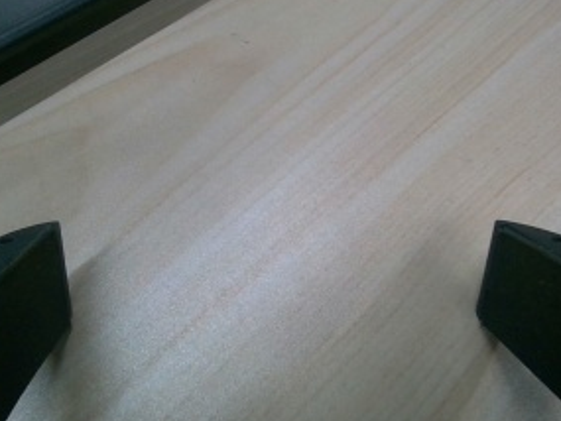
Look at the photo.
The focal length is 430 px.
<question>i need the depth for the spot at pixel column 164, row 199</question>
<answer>Its depth is about 14.3cm.</answer>
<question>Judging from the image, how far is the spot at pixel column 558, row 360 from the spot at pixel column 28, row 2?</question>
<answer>It's about 19.5cm.</answer>
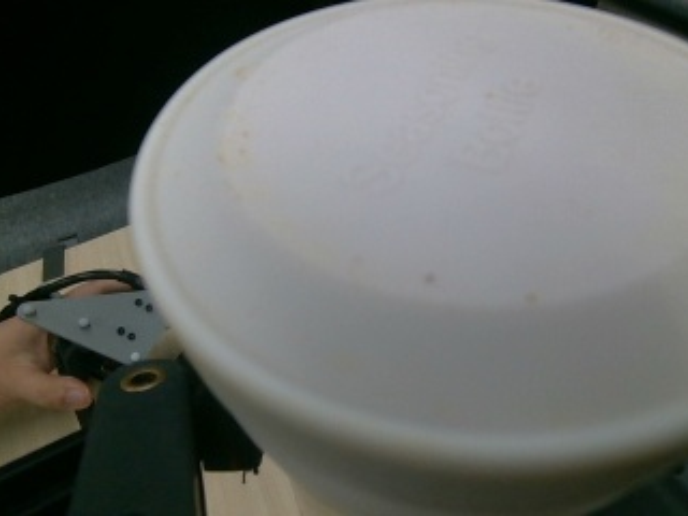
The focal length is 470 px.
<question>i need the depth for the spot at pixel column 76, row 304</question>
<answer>Its depth is about 29.2cm.</answer>
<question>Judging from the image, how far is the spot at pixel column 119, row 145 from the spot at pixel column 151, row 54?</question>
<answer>It's about 28.9cm.</answer>
